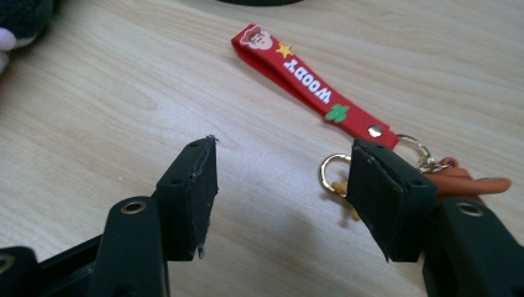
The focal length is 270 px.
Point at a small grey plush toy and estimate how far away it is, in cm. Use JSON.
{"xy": [24, 14], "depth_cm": 13.3}
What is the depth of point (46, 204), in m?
0.11
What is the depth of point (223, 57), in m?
0.16
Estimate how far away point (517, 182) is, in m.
0.15
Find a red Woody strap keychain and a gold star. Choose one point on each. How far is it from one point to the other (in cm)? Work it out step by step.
Red Woody strap keychain: pixel (270, 56), depth ≈ 15.0 cm
Gold star: pixel (284, 50), depth ≈ 15.3 cm
Offset across the image ≈ 1.0 cm
Depth offset = 15.3 − 15.0 = 0.3 cm
Distance = √(offset across the image² + depth offset²) = √(1.0² + 0.3²) = 1.0 cm
